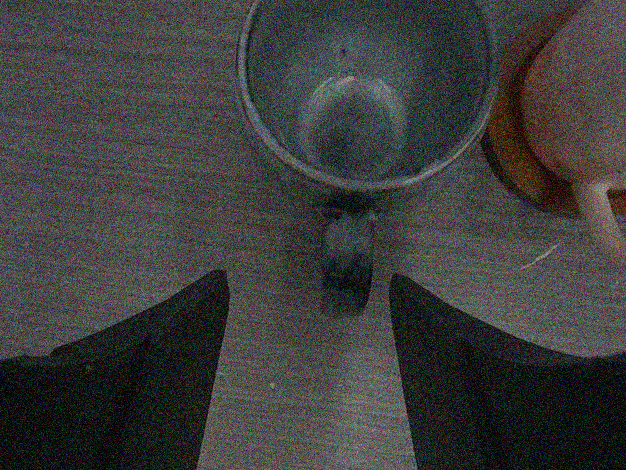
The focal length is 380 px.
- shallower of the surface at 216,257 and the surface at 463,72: The surface at 463,72
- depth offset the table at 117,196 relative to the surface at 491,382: 14.7 centimetres
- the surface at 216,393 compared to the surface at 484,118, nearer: The surface at 484,118
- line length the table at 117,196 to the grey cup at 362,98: 14.3 centimetres
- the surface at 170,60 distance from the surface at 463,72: 16.0 centimetres
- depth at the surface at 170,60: 21.2 centimetres
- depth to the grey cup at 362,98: 18.8 centimetres
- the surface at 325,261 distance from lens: 12.6 centimetres
